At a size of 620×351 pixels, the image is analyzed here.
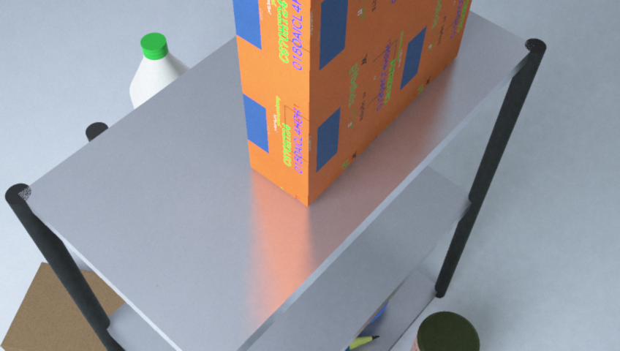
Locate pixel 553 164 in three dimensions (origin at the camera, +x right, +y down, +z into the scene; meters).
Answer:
(0.393, -0.018, 1.062)

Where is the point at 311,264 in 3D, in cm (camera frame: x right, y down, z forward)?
(0.1, 5.7, 42.6)

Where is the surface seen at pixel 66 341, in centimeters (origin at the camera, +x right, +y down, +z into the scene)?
(-31.3, 21.3, 85.0)

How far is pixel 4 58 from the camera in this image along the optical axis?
1.187 m

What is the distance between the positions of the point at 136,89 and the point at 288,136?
46.3 cm

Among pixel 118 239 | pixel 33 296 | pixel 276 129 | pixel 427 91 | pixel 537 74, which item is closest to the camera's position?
pixel 276 129

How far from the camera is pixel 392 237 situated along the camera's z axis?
701 mm

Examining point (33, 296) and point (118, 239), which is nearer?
point (118, 239)

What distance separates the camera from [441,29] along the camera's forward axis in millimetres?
470

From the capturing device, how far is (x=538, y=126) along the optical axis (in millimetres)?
1106

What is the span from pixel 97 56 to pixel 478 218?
72.4 cm

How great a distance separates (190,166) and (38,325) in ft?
1.694

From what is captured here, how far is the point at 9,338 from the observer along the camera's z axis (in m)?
0.851

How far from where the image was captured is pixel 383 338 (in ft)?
2.870

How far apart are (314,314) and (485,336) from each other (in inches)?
13.69

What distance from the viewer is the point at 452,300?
0.923m

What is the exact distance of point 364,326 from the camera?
2.142 ft

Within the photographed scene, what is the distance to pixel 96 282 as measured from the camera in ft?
2.945

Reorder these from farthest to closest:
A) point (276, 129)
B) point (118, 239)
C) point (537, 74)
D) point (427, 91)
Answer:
point (537, 74), point (427, 91), point (118, 239), point (276, 129)

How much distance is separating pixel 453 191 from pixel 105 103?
65.9 centimetres

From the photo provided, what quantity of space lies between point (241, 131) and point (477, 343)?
44.2 cm

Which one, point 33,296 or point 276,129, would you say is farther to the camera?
point 33,296

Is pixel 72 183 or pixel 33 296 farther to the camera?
pixel 33 296
